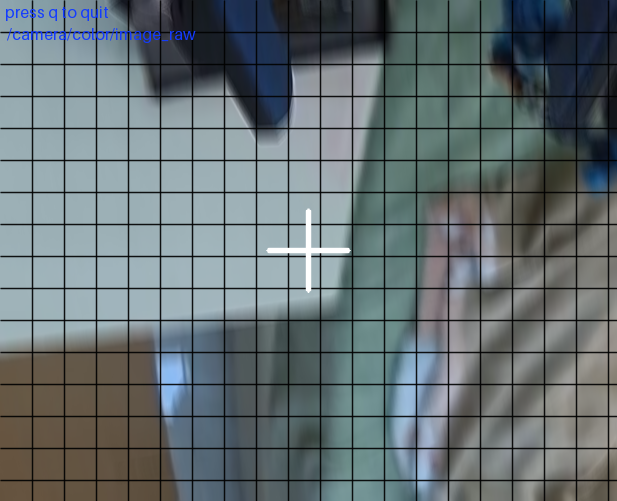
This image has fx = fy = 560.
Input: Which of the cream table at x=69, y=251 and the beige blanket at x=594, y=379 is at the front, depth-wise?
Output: the cream table
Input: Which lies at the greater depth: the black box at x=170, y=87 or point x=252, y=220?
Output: point x=252, y=220
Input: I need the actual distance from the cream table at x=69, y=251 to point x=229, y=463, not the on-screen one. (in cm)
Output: 98.0 centimetres
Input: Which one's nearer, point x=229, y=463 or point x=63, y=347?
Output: point x=63, y=347
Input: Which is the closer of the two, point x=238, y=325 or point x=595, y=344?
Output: point x=595, y=344
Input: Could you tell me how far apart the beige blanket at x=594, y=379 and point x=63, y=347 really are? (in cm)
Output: 77.1 centimetres
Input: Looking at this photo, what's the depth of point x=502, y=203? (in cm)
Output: 36.7 centimetres
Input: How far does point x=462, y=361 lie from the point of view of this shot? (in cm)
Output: 43.6 centimetres
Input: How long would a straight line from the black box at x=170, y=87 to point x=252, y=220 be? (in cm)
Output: 12.7 centimetres
